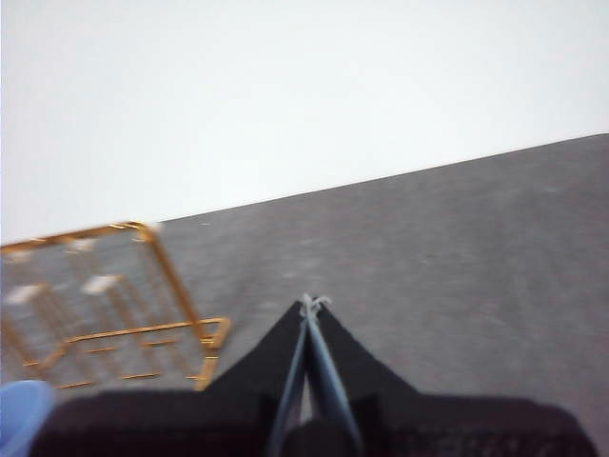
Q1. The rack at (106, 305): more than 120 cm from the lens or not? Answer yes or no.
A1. No

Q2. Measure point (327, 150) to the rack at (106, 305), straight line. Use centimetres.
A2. About 44.1 cm apart.

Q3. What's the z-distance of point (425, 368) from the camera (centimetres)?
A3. About 38.6 cm.

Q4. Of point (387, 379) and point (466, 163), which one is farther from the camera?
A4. My answer is point (466, 163).

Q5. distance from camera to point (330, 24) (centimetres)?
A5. Roughly 68.5 cm.

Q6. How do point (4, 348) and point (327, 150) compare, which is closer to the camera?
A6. Closer: point (4, 348)

